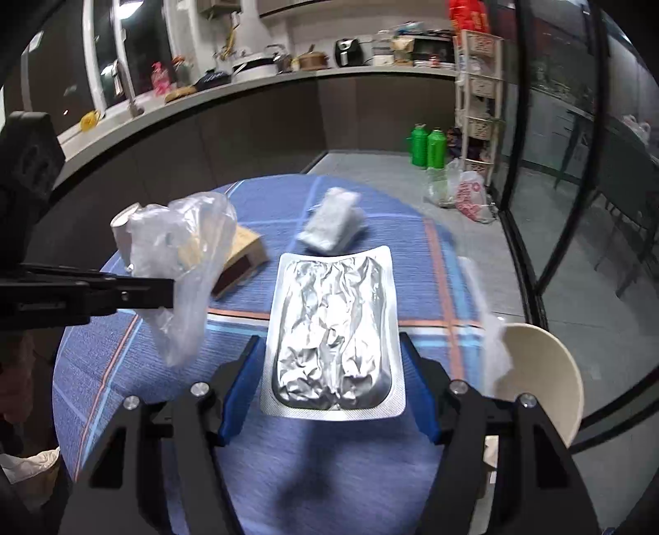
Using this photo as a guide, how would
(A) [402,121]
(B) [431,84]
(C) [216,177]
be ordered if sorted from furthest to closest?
(A) [402,121] > (B) [431,84] > (C) [216,177]

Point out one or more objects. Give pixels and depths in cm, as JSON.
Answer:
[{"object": "plastic shopping bag", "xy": [470, 193], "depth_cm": 120.6}, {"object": "white packet", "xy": [334, 224], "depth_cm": 23.5}, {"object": "silver foil pouch", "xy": [334, 333], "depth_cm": 12.6}, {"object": "kitchen counter", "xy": [247, 86], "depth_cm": 99.4}]

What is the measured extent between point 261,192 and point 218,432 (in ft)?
1.27

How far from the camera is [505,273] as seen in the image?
950 mm

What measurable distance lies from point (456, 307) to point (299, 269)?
132 mm

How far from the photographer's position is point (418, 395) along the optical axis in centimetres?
8.0

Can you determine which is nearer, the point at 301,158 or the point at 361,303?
the point at 361,303

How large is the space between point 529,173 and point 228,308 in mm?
1389

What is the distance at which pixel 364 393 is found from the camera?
0.10m

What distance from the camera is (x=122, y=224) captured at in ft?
0.80

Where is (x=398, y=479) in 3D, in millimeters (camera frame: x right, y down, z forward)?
(39, 122, 108)

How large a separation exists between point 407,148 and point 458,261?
2.07 meters

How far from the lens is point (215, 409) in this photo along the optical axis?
0.07 metres

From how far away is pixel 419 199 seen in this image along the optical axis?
56.05 inches

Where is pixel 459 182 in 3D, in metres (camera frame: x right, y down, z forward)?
(0.740, -0.534, 1.265)

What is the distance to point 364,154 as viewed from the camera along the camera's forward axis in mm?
2088

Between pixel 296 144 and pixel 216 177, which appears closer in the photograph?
pixel 216 177

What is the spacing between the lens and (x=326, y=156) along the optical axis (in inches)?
84.44
